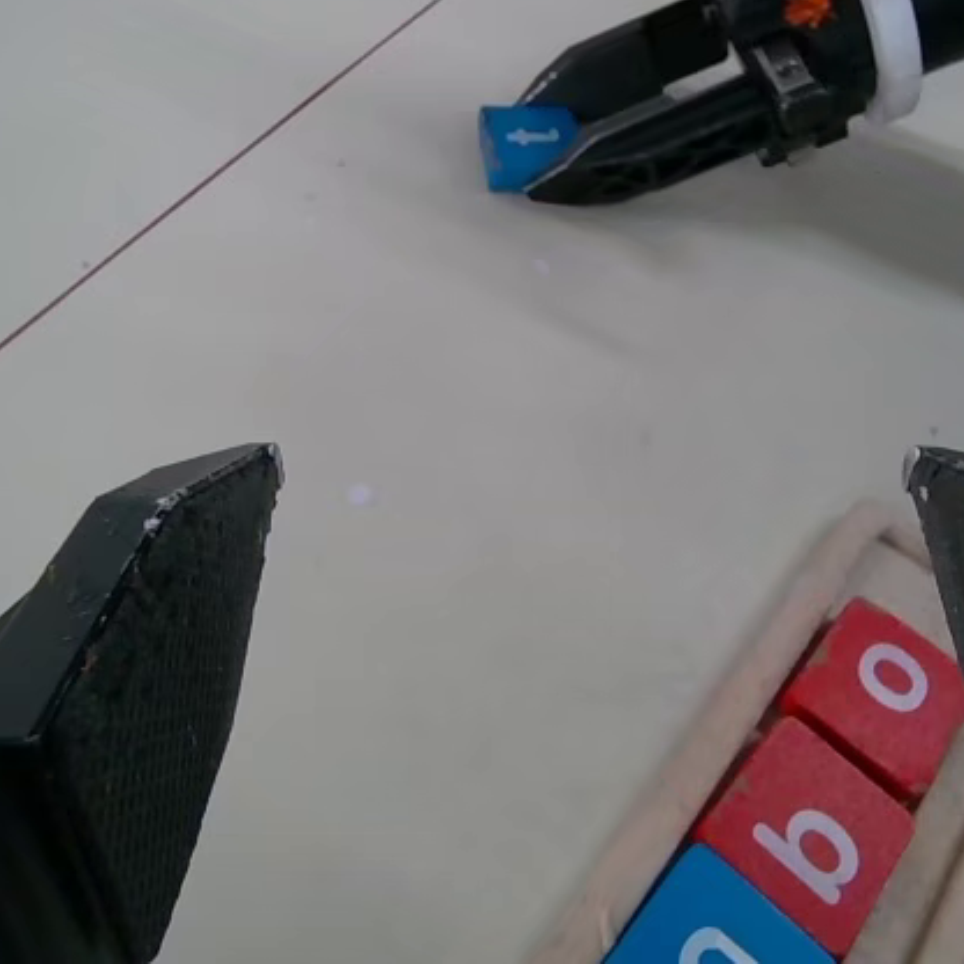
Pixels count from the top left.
how far the blue block at x=524, y=140 from the red block at x=802, y=823
19.4 cm
Give me the width of the blue block at x=524, y=140, please.
2.5 cm
Can you tell me whether the blue block at x=524, y=140 or the red block at x=802, y=823 is closer to the camera?
the red block
